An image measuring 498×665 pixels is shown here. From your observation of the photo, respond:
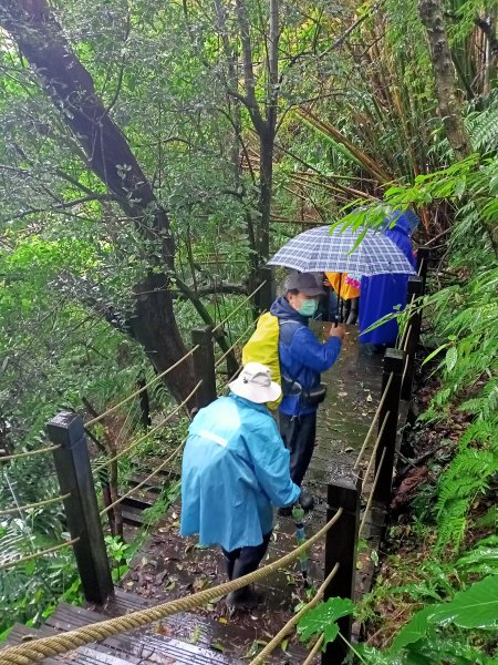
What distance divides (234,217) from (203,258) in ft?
4.06

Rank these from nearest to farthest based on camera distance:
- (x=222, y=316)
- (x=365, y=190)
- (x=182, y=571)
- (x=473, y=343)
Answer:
(x=473, y=343) < (x=182, y=571) < (x=222, y=316) < (x=365, y=190)

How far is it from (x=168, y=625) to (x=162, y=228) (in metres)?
3.33

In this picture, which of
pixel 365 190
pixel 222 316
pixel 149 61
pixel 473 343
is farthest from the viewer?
pixel 365 190

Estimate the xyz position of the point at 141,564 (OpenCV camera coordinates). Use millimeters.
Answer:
(-736, 1580, 3500)

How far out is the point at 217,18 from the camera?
4453 millimetres

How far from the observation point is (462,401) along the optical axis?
4730mm

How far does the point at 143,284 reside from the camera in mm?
5242

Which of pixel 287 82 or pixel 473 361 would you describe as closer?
pixel 473 361

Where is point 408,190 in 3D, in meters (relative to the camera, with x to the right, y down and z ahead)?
(0.70, -0.62, 2.26)

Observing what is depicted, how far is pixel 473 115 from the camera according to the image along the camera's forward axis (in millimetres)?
5340

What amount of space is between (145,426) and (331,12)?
16.7 feet

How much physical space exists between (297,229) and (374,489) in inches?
223

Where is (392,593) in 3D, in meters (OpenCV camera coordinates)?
(0.82, 1.50, 2.95)

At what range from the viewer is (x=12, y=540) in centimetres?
396

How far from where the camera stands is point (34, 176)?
4367mm

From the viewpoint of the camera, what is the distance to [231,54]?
4.78 meters

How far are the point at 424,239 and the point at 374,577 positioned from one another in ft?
18.9

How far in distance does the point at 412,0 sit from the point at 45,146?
3.54 m

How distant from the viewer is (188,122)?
16.1 feet

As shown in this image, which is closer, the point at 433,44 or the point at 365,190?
the point at 433,44

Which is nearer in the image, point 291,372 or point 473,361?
point 473,361

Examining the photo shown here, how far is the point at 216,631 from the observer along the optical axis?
289 cm
